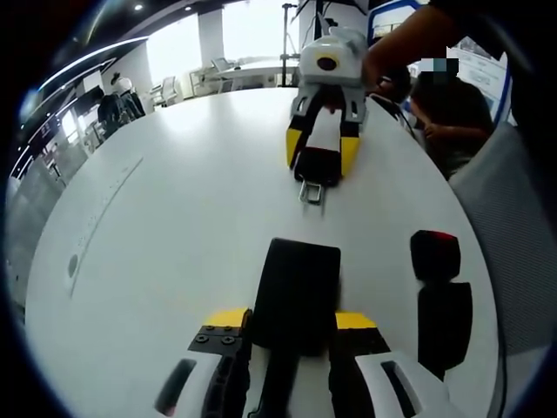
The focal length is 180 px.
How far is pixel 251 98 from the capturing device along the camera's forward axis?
43.4 cm

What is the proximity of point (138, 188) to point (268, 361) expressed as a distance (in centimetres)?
28.7

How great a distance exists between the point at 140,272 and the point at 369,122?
1.518 feet

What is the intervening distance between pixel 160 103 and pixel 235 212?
159.46 inches

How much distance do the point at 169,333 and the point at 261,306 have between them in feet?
0.297

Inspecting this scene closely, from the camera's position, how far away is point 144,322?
4.28 inches

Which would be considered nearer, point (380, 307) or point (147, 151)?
point (380, 307)

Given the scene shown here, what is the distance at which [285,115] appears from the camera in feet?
1.096

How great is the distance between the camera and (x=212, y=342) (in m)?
0.064

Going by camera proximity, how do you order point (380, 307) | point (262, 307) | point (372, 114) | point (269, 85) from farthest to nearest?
1. point (269, 85)
2. point (372, 114)
3. point (380, 307)
4. point (262, 307)

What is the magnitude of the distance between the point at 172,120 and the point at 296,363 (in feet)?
1.929

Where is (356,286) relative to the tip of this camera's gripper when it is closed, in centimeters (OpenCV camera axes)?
(5.1, -0.7, 1.8)

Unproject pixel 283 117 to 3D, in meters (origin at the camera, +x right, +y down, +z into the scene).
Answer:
(-0.008, -0.207, 0.324)

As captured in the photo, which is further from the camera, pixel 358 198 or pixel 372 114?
pixel 372 114

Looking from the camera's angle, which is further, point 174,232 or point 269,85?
point 269,85

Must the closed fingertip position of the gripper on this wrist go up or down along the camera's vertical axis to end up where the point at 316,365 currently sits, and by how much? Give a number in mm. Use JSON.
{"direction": "down", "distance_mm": 40}

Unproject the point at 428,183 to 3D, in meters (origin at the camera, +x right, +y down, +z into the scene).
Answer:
(0.211, -0.058, 0.212)

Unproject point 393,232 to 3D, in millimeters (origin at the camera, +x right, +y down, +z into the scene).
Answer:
(107, 10, 163)

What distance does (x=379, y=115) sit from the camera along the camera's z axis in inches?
14.64

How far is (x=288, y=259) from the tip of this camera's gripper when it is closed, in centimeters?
3.4

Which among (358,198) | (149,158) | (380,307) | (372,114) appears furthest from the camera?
(372,114)

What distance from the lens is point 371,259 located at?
14.6 cm

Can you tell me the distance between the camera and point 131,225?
0.568ft

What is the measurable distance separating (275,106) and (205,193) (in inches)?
12.01

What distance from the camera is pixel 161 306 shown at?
0.395ft

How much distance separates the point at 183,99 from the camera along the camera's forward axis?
9.202 feet

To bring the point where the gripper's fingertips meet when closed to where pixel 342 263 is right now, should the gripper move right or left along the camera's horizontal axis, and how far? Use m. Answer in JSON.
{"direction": "right", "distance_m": 0.042}
